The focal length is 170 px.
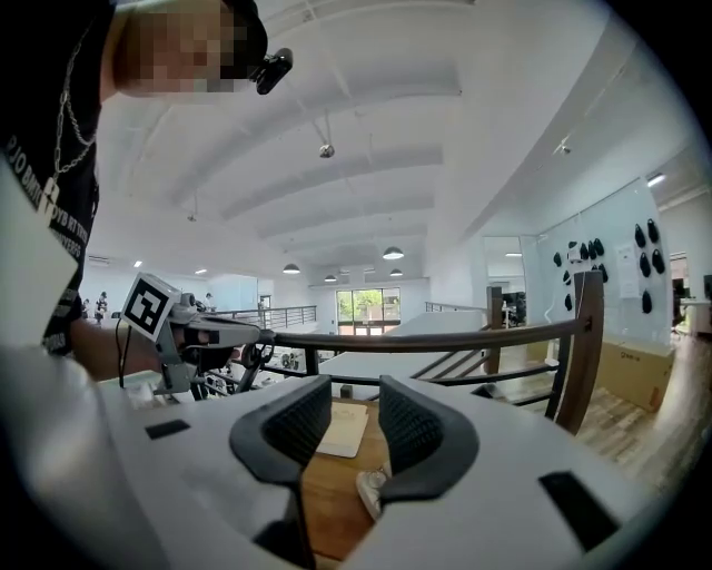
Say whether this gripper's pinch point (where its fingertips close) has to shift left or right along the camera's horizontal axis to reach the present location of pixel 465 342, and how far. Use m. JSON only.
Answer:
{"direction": "right", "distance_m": 0.475}

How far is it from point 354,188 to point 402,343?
3.691 metres

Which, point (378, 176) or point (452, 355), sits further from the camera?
point (378, 176)

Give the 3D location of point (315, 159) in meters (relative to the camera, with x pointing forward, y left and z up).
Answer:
(2.528, 0.728, 2.314)

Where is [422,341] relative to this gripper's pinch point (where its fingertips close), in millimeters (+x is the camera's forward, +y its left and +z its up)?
(576, -293, -172)

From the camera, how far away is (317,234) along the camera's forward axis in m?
5.249

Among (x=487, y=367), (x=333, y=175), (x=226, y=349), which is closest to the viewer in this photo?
(x=226, y=349)

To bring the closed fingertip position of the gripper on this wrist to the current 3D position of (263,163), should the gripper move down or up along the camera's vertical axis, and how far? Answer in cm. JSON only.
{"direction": "up", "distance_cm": 232.7}

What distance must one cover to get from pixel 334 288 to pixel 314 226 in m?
2.437

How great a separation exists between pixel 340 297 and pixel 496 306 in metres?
5.137

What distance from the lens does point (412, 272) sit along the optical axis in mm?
6049

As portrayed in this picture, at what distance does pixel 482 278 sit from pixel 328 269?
497.5 centimetres

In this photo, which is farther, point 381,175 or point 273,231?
point 273,231

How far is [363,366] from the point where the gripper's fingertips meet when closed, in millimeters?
2238

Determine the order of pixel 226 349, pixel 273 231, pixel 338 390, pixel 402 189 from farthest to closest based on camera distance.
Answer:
pixel 273 231 → pixel 402 189 → pixel 338 390 → pixel 226 349

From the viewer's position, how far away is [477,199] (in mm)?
1616

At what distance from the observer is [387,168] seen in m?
2.760

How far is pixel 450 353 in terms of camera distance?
6.020 ft

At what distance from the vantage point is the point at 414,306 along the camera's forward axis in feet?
19.857

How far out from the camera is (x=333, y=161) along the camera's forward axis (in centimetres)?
264.0

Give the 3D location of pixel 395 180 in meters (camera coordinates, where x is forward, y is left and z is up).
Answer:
(3.172, -0.838, 2.307)

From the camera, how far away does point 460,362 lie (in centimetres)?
179.2

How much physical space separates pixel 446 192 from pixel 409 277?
145.40 inches

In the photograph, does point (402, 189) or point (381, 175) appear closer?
point (381, 175)

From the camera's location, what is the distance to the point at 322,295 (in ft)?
20.333

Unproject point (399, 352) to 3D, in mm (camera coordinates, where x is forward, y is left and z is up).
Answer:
(709, -195, -281)

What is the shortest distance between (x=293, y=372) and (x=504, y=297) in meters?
5.944
